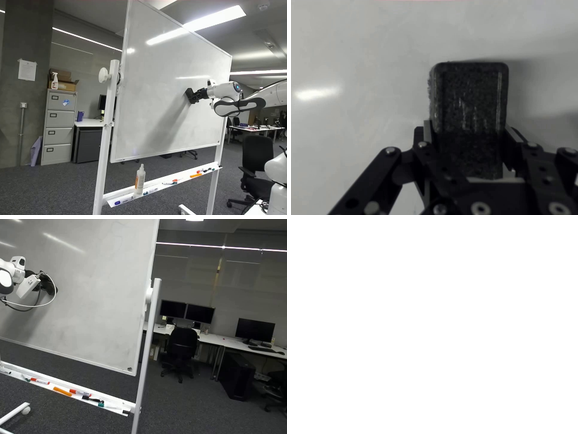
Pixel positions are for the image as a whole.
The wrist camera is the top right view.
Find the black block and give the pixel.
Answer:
[471,96]

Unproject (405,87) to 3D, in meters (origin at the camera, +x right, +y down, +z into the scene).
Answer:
(-0.023, -0.016, 0.160)

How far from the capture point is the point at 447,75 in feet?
0.439

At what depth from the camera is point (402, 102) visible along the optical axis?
16.1cm

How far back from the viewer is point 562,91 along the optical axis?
0.165 m

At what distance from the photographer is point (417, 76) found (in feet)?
0.524

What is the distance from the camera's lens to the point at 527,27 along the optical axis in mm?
159

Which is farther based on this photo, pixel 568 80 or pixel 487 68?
pixel 568 80

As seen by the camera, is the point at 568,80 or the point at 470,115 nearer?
the point at 470,115

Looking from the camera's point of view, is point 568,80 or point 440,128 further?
point 568,80

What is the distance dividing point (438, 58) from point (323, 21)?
90 mm

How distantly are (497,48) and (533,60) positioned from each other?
3.0 centimetres

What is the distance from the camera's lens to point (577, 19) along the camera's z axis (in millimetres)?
160

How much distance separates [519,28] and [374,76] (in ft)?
0.381

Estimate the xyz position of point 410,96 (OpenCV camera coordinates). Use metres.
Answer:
(-0.019, -0.009, 0.161)

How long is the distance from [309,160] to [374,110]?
0.068 metres

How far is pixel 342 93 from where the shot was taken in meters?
0.155

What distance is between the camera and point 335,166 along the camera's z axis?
0.163 metres
